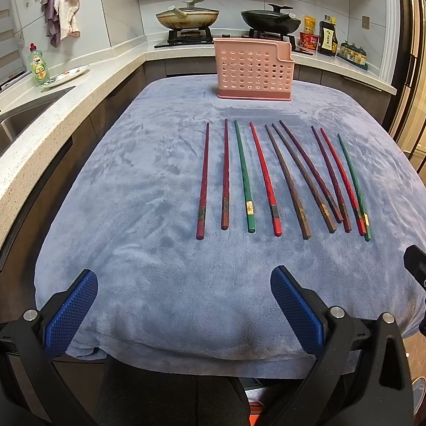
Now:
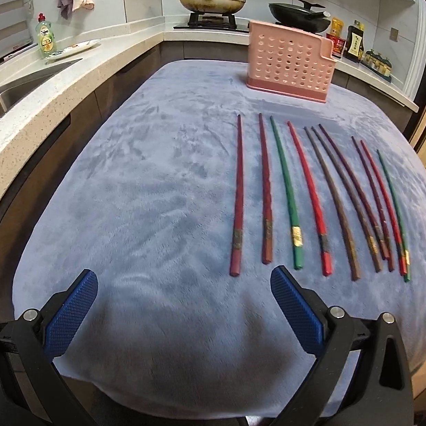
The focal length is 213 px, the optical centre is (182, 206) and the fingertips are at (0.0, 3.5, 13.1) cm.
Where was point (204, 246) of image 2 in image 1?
[177, 220]
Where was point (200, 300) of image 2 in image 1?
[175, 257]
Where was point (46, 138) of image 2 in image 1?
[54, 157]
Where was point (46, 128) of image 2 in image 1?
[54, 149]
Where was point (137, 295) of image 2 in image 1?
[130, 258]
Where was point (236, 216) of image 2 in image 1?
[201, 199]
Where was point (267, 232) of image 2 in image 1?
[225, 207]
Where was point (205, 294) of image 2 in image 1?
[179, 252]
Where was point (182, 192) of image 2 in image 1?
[161, 186]
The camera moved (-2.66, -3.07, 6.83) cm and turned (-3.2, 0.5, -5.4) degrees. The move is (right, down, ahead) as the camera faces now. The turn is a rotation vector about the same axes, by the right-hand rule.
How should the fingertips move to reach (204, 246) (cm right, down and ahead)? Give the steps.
In image 1: (177, 220)
Lens distortion: small
Corrected for the turn = (177, 220) rotated by (3.2, -0.5, 5.4) degrees = (174, 207)
Disparity in y = 207 − 246 = -39 px
Pixels from centre = 207 − 206 = 1 px
Depth = (focal length × move down − pixels from centre × move ahead) / disparity = (213 × (-3.07) − 1 × 6.83) / (-39) = (-653.91 − 6.83) / (-39) = -660.74 / (-39) = 16.9 cm
Right of the camera = (x − centre x) × depth / focal length = (204 − 182) × 16.9 / 213 = 1.7 cm
Down from the camera = (y − centre y) × depth / focal length = (246 − 206) × 16.9 / 213 = 3.2 cm
From the fingertips = (right, down, depth) − fingertips = (1.7, 3.2, 16.9) − (0.0, 3.5, 13.1) = (1.7, -0.3, 3.8) cm
Would the fingertips close on that exact spot? no
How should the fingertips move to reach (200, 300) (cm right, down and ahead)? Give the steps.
In image 1: (175, 257)
Lens distortion: too large to triangulate
Estimated depth ≈ 14.7 cm
Right of the camera ≈ 1.3 cm
Down from the camera ≈ 7.0 cm
From the fingertips = (right, down, depth) − fingertips = (1.3, 7.0, 14.7) − (0.0, 3.5, 13.1) = (1.3, 3.5, 1.6) cm
Would the fingertips close on that exact spot? no
